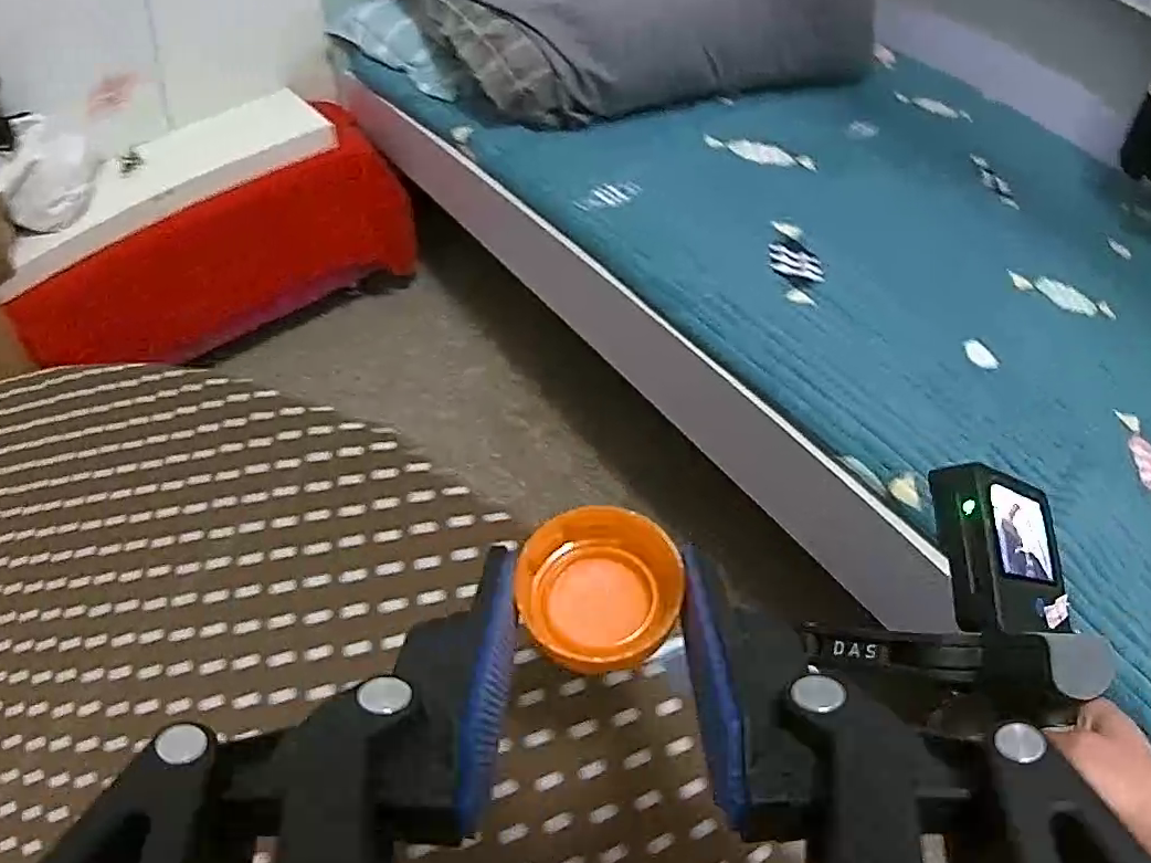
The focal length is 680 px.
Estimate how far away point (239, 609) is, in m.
0.179
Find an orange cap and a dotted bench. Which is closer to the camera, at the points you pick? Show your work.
Orange cap: pixel (598, 604), depth ~ 11.8 cm
Dotted bench: pixel (148, 541), depth ~ 19.1 cm
Compare the depths: 11.8 < 19.1
Closer to the camera: orange cap
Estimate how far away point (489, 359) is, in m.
1.243
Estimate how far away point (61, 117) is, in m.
0.947
